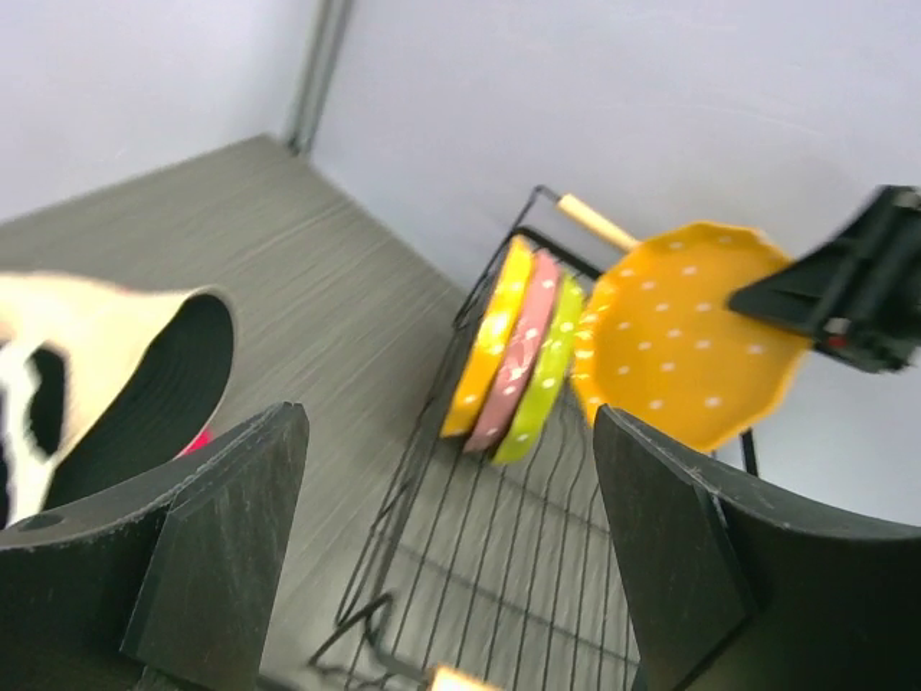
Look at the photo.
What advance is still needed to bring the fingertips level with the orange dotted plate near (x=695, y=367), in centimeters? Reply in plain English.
Counting only the direction the gripper points, the orange dotted plate near (x=695, y=367) is ahead of the jaw tips by 16.6 cm.
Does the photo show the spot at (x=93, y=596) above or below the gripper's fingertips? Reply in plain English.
The spot at (x=93, y=596) appears below the gripper's fingertips in the photo.
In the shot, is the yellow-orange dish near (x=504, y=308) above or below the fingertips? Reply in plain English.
In the shot, the yellow-orange dish near (x=504, y=308) is above the fingertips.
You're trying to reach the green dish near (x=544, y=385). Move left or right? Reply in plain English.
Compared with the jaws, the green dish near (x=544, y=385) is off to the right.
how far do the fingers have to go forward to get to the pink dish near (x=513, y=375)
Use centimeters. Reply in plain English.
Along the tool axis, the pink dish near (x=513, y=375) sits beyond the tool tip by 18.2 cm.
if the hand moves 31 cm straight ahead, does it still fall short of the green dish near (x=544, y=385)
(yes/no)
No
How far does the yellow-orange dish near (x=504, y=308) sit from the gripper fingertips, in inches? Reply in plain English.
The yellow-orange dish near (x=504, y=308) lies roughly 11.4 in from the fingertips.
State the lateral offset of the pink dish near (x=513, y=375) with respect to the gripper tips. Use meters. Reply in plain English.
The left/right gap between the gripper fingers and the pink dish near (x=513, y=375) measures 0.044 m to the right.
